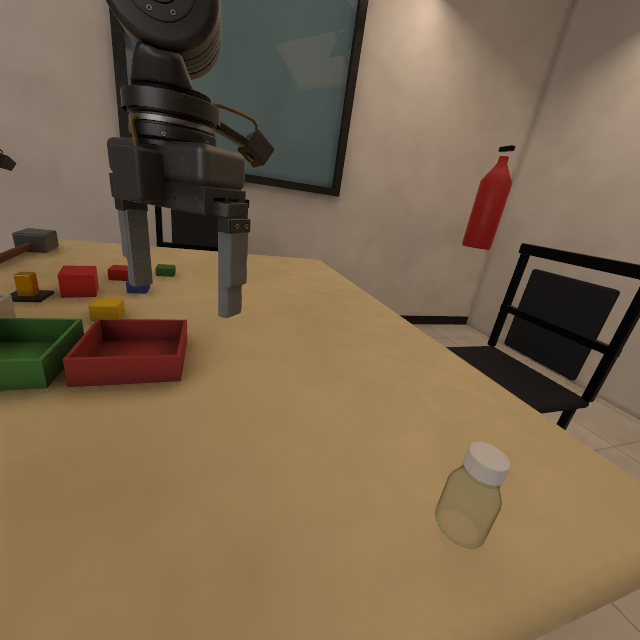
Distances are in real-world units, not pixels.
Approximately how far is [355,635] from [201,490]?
0.16 m

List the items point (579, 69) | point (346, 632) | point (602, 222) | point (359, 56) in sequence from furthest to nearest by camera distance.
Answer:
point (579, 69)
point (602, 222)
point (359, 56)
point (346, 632)

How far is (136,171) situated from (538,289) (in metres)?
1.49

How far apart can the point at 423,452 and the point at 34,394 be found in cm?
46.8

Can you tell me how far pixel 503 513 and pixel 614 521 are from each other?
11.9 cm

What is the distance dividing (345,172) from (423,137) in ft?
2.25

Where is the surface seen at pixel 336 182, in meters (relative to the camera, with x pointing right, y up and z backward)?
(0.121, 1.006, -2.246)

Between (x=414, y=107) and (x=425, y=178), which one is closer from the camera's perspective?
(x=414, y=107)

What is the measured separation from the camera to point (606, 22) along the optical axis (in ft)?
6.95

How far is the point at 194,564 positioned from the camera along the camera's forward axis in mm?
225

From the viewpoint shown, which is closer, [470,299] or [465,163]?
[465,163]

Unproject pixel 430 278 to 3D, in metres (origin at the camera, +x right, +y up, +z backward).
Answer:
(1.044, 0.392, -2.898)

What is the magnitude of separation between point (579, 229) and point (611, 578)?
2.75 meters

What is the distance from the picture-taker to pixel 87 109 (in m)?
1.72

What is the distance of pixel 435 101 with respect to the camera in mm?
2290

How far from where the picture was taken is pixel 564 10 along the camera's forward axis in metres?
2.33

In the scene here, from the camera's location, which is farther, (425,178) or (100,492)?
(425,178)

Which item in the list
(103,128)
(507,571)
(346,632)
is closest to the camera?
(346,632)

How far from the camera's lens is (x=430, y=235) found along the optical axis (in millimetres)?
2719

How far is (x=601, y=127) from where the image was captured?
2.14 metres

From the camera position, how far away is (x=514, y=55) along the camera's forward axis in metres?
2.34

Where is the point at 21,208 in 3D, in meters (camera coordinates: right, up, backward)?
(-1.750, 0.654, -1.798)

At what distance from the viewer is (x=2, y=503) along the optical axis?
0.25 m
